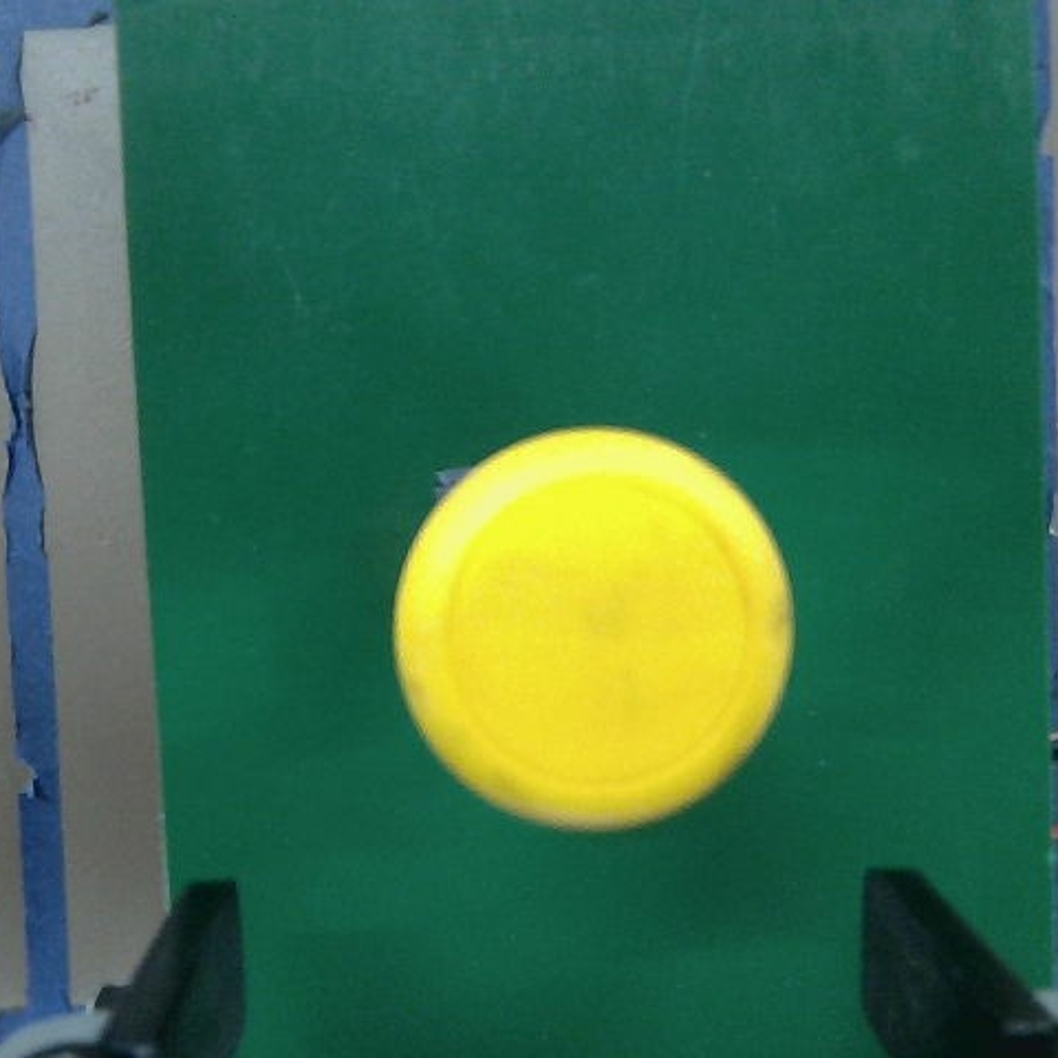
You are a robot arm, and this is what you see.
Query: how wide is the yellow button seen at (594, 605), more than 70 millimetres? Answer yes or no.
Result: No
